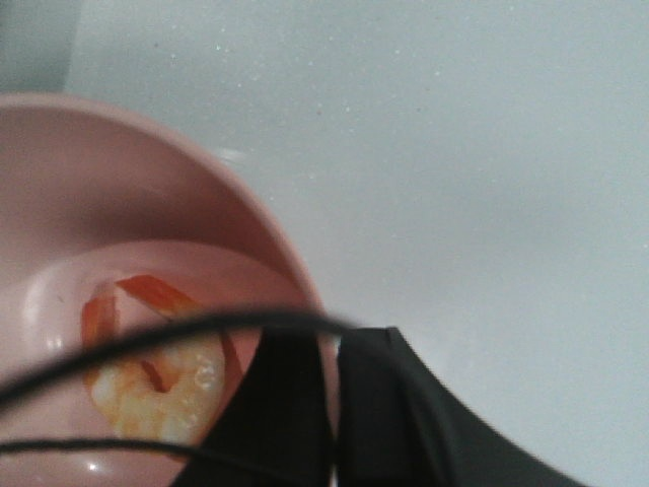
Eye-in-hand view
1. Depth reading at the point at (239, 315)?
About 6.1 inches.
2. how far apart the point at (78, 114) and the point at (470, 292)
About 4.9 inches.
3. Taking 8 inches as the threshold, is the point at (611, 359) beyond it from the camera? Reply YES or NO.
NO.
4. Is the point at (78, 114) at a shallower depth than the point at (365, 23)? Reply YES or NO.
YES.
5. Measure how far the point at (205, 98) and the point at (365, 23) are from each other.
About 2.2 inches.
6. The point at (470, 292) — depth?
About 6.5 inches.
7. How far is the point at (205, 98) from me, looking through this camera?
About 6.4 inches.
